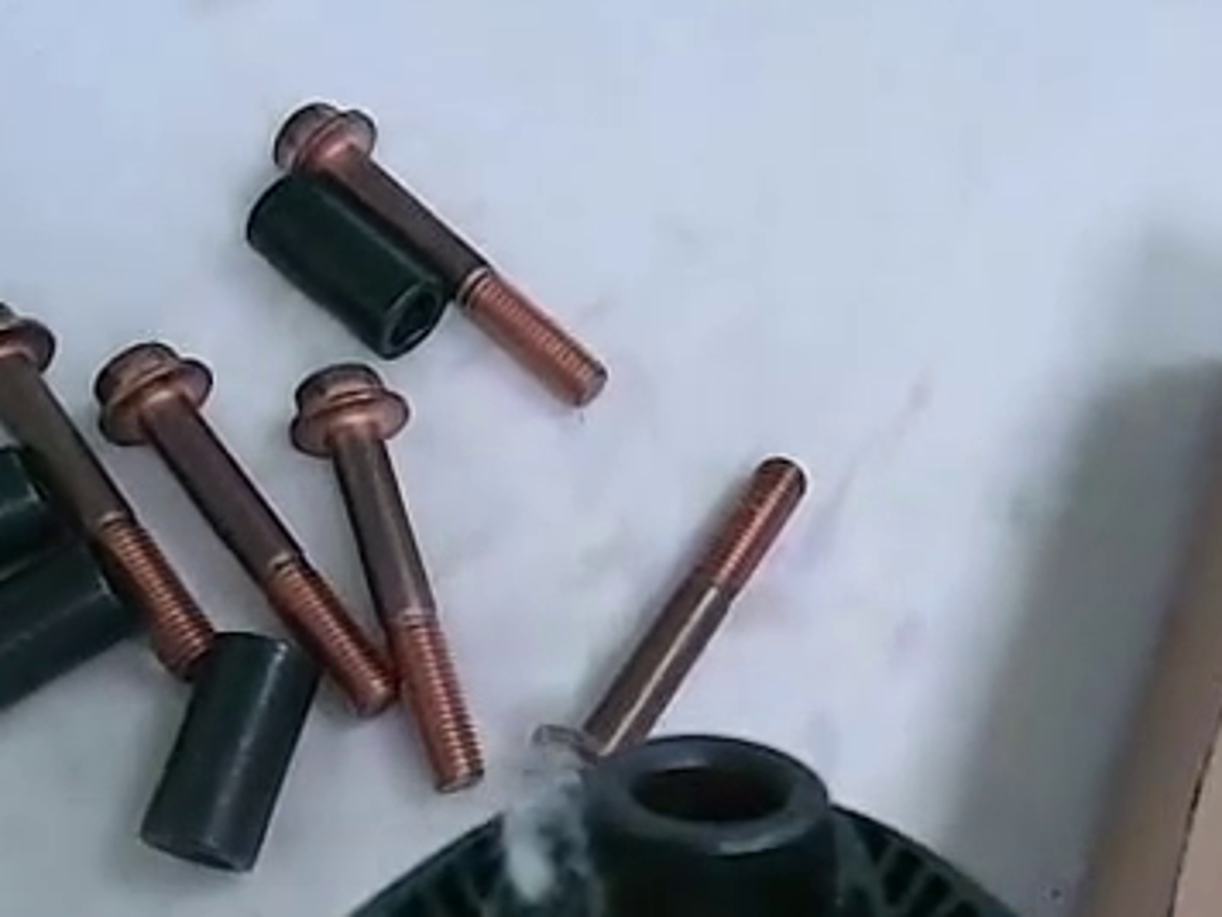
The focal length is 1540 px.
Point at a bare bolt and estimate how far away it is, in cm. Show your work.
Location: (320, 139)
Edge pixels: (294, 117), (606, 375)
Span in the image = √((606 - 294)² + (375 - 117)²) = 405 px
Actual span ≈ 7.5 cm
Depth = focal length · actual span / span in the image = 1540 · 7.5 / 405 = 28.5 cm
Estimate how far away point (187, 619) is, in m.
0.25
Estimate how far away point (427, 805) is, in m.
0.25
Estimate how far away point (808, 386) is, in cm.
28.9
